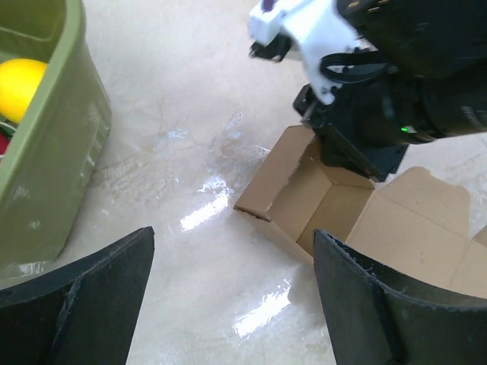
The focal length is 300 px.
1. Is the left half of the image free of the part of the box at <408, 224>? Format: JSON
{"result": "yes"}
2. To centre the box at <408, 224> in a zoomed-in view, which direction should the view window pan, left or right? Format: JSON
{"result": "right"}
3. Which way, left or right, would I slide the gripper in a photo edit to move it toward the lemon at <20, 74>? Format: JSON
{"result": "left"}
